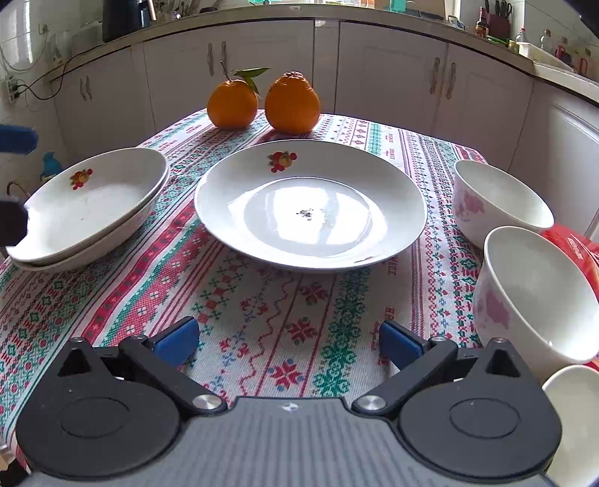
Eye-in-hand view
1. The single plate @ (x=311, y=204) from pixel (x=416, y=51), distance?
About 88.6 centimetres
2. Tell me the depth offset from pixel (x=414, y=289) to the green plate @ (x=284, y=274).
I don't see any green plate in this image.
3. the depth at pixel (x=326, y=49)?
About 76.9 centimetres
